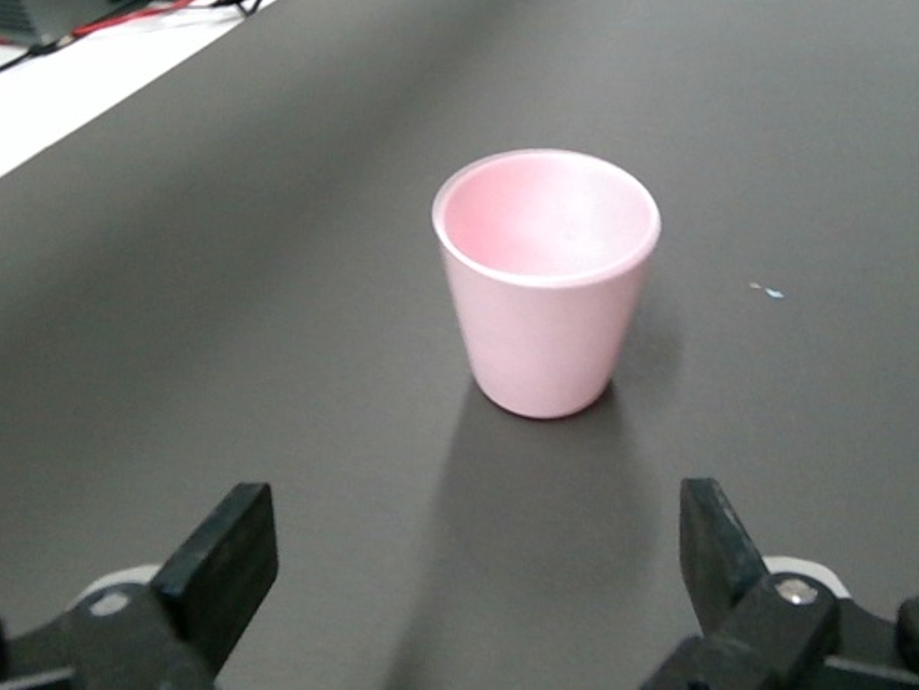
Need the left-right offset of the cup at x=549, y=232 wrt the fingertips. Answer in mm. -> 19 right
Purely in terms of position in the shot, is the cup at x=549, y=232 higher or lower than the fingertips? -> higher
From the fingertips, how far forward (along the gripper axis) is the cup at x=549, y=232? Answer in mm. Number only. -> 118
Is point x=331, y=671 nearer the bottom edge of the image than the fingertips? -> yes
